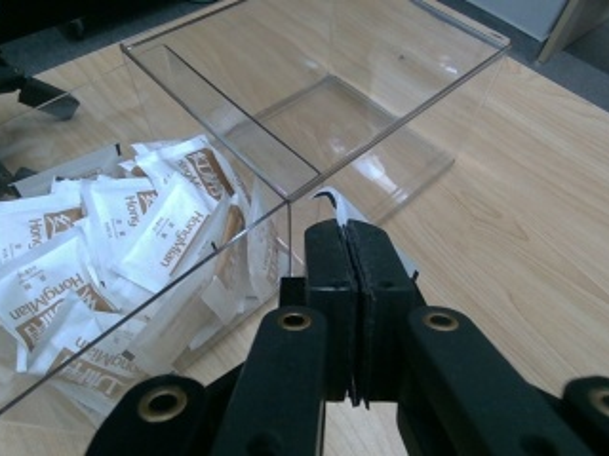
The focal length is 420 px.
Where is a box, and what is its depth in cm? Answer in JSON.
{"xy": [330, 90], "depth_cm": 39.5}
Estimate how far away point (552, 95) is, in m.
0.402
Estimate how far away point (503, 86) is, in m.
0.409
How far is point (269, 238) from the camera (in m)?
0.216
